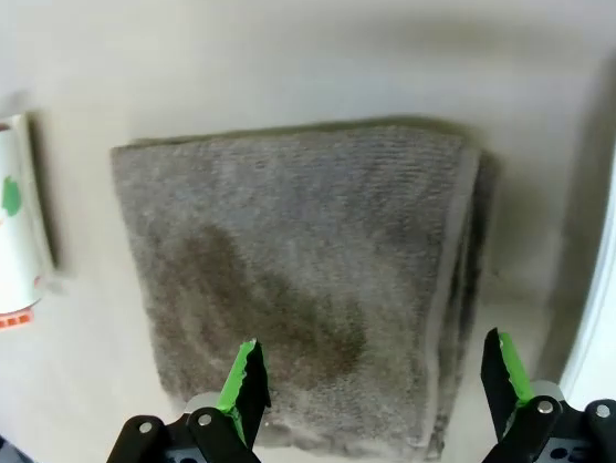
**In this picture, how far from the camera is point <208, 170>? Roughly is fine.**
6 inches

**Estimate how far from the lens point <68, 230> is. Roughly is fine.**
8 inches

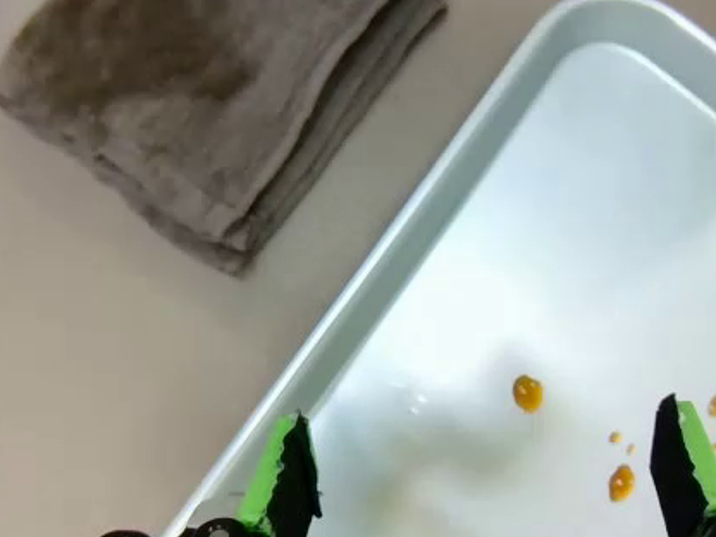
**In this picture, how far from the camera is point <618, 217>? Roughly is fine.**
10 inches

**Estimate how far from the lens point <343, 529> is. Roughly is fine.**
9 inches

